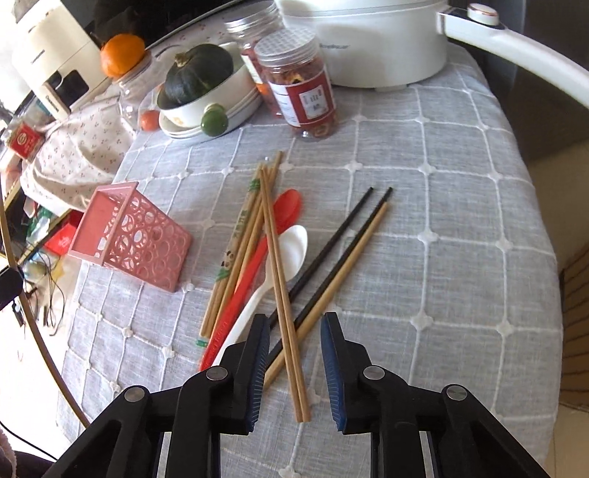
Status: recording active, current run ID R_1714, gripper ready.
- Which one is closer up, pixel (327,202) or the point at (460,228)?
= point at (460,228)
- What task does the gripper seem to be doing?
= It seems to be picking up chopsticks and spoons, perhaps to put them in the holder.
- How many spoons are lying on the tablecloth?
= Two spoons
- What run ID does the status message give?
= R_1714
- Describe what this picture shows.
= Black gripper jaws reach over a table with a gray checked cloth, where chopsticks and spoons lie near a pink basket, with jars, bowls and a white pot behind them.
